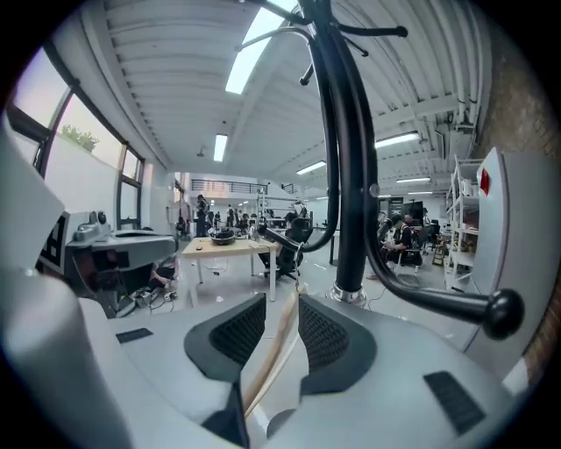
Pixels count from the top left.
The distance from the camera to pixel (302, 145) exceeds that to pixel (331, 208) by 280 centimeters.
The distance from the camera to pixel (250, 124) exceeds that to pixel (237, 242) by 54 centimeters.
Between pixel (214, 275) and pixel (244, 270), the lens is nearest to pixel (214, 275).
